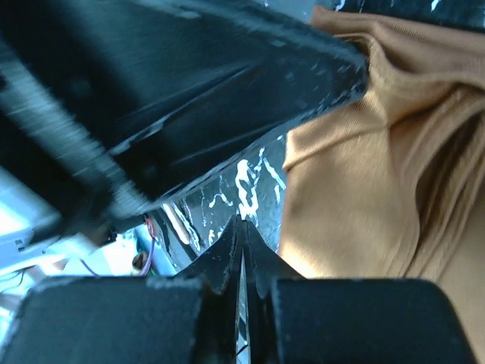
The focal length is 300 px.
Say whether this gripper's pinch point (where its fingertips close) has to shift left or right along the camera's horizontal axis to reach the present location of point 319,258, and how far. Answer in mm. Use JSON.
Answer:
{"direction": "right", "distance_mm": 37}

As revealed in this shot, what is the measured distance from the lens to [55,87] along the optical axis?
6.7 centimetres

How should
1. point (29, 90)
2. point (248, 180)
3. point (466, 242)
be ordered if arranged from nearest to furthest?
point (29, 90) → point (466, 242) → point (248, 180)

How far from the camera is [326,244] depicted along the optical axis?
0.137 m

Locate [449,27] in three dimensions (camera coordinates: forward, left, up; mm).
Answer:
(77, -54, 42)

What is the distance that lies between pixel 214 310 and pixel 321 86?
71 millimetres

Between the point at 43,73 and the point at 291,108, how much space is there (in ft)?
0.210

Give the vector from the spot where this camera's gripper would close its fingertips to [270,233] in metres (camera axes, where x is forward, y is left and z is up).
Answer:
(0.052, -0.018, -0.013)

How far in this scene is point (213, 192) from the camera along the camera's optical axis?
0.258m

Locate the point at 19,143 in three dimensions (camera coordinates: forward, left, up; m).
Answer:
(0.071, 0.055, 0.010)

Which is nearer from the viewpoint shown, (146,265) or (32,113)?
(32,113)

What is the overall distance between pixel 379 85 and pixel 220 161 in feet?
0.177

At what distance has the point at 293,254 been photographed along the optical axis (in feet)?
0.499

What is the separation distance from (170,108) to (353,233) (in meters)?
0.091

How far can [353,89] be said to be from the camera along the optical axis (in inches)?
3.62

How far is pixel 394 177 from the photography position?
10.5 centimetres

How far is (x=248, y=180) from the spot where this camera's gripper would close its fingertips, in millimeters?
55

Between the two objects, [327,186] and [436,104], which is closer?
[436,104]

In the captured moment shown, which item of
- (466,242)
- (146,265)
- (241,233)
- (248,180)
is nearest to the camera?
(466,242)

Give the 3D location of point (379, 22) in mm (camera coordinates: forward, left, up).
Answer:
(90, -41, 50)

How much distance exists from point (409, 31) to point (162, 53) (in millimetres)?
69

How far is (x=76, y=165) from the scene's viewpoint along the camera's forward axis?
7.9 cm

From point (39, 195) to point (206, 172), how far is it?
0.045m

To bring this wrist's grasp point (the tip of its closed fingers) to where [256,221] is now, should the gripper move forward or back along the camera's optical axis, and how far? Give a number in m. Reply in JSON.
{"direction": "forward", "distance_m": 0.061}

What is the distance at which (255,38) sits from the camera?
7.6 centimetres

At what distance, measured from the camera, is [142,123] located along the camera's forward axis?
82 millimetres

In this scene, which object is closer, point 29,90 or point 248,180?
point 29,90
